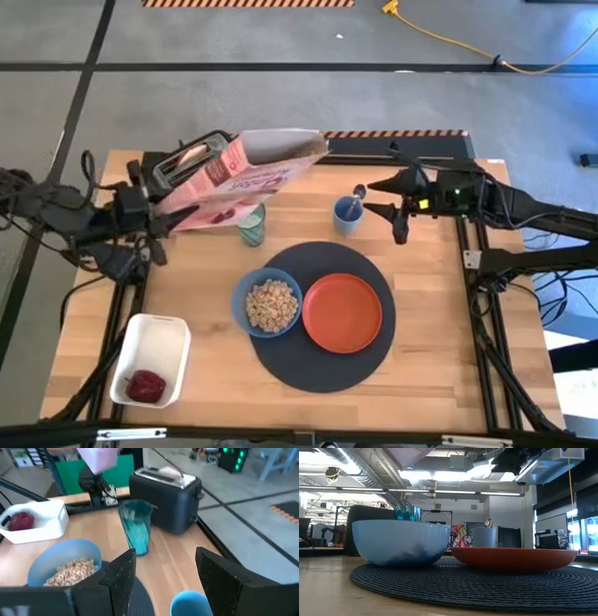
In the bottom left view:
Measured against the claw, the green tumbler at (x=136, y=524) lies left.
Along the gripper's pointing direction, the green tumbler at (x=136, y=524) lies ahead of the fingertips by 26 centimeters.
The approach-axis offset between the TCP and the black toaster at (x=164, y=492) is 37 centimeters.
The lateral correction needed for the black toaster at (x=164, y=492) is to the right.
